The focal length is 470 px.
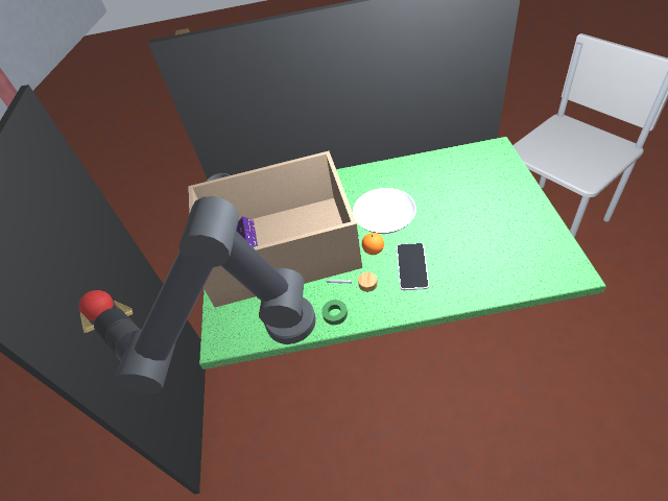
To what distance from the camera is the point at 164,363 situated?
0.970 m

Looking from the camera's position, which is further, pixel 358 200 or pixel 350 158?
pixel 350 158

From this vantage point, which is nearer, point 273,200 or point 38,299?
point 38,299

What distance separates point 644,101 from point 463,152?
1.025 metres

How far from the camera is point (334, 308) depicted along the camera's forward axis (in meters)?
1.162

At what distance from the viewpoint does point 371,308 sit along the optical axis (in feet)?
3.778

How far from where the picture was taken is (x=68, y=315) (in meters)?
1.171

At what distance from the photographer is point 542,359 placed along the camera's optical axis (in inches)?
77.26

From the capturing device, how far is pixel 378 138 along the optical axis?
5.088 feet

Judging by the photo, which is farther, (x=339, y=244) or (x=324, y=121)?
(x=324, y=121)

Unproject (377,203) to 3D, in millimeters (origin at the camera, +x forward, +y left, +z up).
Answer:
(1373, -127, 140)

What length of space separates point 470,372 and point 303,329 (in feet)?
3.715

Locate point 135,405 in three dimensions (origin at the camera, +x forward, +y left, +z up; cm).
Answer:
(142.2, 60.5, -47.1)

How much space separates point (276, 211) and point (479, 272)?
2.016 feet

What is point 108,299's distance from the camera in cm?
113.2

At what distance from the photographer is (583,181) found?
196.8 cm

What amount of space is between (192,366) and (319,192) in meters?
1.044
